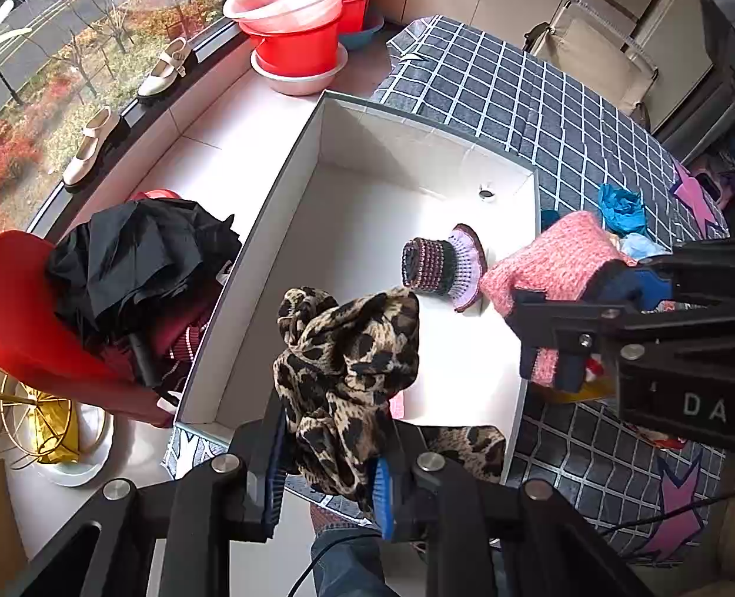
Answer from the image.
Compared with the spot at (x=505, y=346), the spot at (x=481, y=187) is farther from the lens by 7.1cm.
The spot at (x=310, y=51) sits 92.6cm from the camera.
The estimated depth of the spot at (x=411, y=255) from the camera is 30.4cm.
Measured from the camera, the farther of the spot at (x=500, y=416) and the spot at (x=448, y=382) is the spot at (x=448, y=382).
Taking depth into account, the spot at (x=539, y=418) and the spot at (x=411, y=255) are 20.7cm apart.
